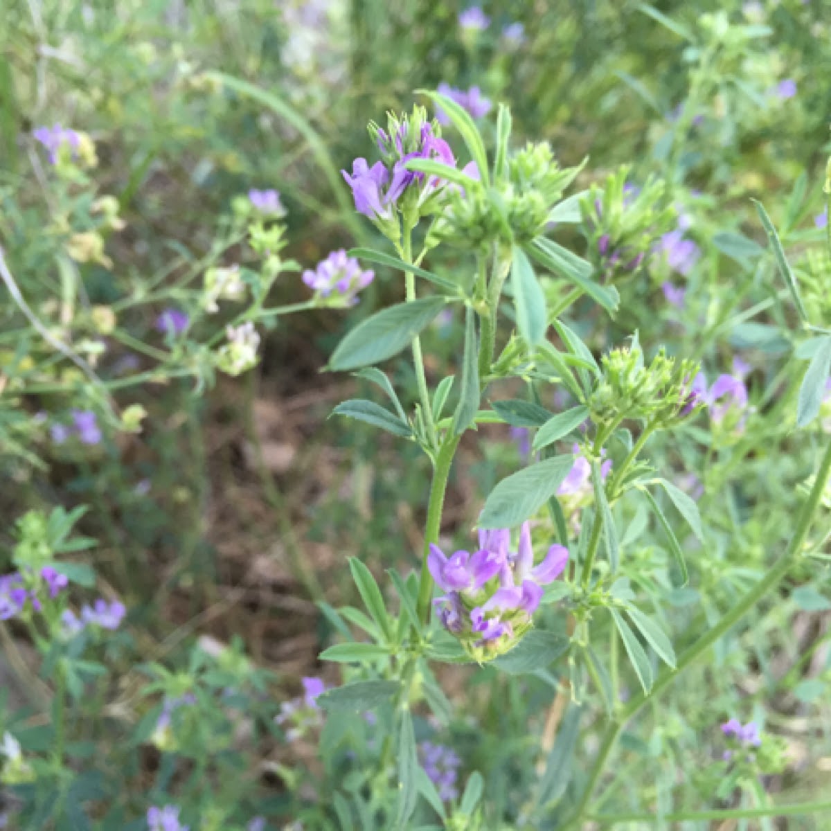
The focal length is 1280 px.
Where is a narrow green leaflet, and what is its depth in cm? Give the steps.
Pixel: (468, 378)
Edges: (460, 435), (473, 310)
Apparent size = sqrt((473 - 460)^2 + (435 - 310)^2) = 126 px
Actual size: about 2.0 cm
Distance = focal length * actual size / apparent size = 1280 * 2.0 / 126 = 20.3 cm
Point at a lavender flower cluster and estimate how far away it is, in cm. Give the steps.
Pixel: (492, 590)
Edges: (450, 631), (552, 545)
Apparent size = sqrt((552 - 450)^2 + (631 - 545)^2) = 133 px
Actual size: about 2.3 cm
Distance = focal length * actual size / apparent size = 1280 * 2.3 / 133 = 22.1 cm
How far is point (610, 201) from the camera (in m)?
0.20
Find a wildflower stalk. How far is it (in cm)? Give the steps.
Pixel: (416, 339)
Edges: (404, 219), (433, 445)
Apparent size = sqrt((433 - 404)^2 + (445 - 219)^2) = 228 px
Actual size: about 4.0 cm
Distance = focal length * actual size / apparent size = 1280 * 4.0 / 228 = 22.5 cm
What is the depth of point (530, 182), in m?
0.20
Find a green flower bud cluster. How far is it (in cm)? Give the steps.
Pixel: (505, 202)
Edges: (435, 242), (577, 167)
Apparent size = sqrt((577 - 435)^2 + (242 - 167)^2) = 161 px
Actual size: about 2.5 cm
Distance = focal length * actual size / apparent size = 1280 * 2.5 / 161 = 19.9 cm
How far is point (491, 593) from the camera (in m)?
0.23
